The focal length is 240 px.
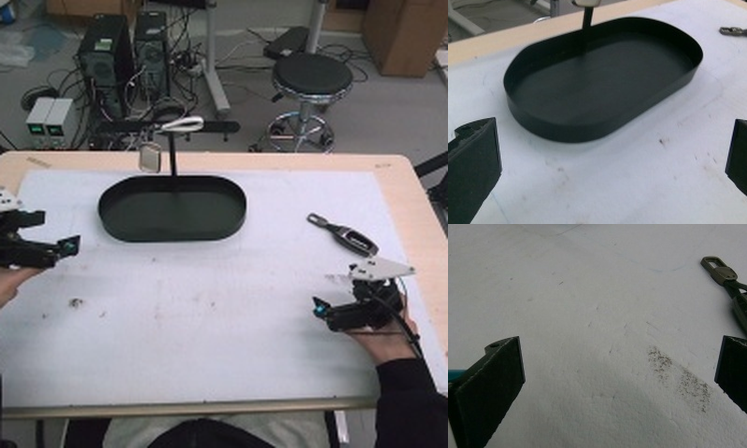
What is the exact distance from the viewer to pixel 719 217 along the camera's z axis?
8.43 inches

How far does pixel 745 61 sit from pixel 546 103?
0.349 m

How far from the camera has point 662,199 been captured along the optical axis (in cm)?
21.9

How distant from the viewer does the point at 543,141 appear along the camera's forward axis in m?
0.244

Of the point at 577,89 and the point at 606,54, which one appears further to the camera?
the point at 606,54

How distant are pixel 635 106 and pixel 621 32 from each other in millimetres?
199

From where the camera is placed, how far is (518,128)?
250 millimetres

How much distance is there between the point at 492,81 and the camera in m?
0.294

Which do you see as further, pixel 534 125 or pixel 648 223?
pixel 534 125

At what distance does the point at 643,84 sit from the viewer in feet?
1.080

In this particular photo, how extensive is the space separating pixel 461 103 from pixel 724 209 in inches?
11.48

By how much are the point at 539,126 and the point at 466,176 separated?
0.541ft

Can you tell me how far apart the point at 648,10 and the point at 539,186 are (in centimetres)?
44.3

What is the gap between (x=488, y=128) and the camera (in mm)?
82

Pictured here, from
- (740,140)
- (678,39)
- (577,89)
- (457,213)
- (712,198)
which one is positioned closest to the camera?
(457,213)

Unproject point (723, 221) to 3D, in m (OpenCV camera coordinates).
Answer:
(0.112, 0.097, 0.212)

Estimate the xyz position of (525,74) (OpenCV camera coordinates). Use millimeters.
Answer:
(-94, -48, 305)

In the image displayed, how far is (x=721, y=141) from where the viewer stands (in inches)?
10.95

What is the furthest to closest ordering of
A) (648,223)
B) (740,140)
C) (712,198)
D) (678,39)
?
(678,39)
(712,198)
(648,223)
(740,140)

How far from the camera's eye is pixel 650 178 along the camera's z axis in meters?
0.232

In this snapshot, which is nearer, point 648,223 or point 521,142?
point 648,223

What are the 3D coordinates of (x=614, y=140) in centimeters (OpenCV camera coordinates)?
(1.7, 3.1, 25.8)

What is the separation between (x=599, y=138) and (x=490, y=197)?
118mm
